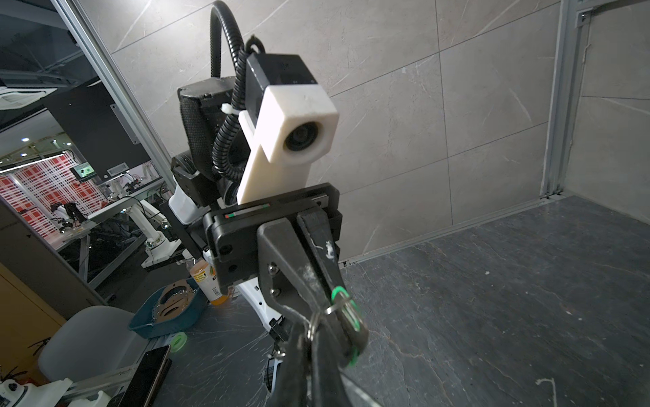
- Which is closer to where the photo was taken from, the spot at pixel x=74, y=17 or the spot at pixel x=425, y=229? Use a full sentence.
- Measured from the camera, the closer of the spot at pixel x=74, y=17 and the spot at pixel x=425, y=229 is the spot at pixel x=74, y=17.
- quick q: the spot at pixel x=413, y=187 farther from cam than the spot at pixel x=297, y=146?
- yes
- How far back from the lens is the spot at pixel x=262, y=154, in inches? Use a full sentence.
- The spot at pixel x=262, y=154 is at a depth of 4.9 in.
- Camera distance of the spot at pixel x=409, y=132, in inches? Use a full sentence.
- The image puts the spot at pixel x=409, y=132 at a depth of 24.3 in.
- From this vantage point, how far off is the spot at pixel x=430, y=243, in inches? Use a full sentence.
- The depth of the spot at pixel x=430, y=243 is 25.3 in.
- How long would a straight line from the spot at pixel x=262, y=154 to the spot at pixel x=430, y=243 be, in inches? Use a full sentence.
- The distance separating the spot at pixel x=262, y=154 and the spot at pixel x=430, y=243 is roughly 25.5 in.
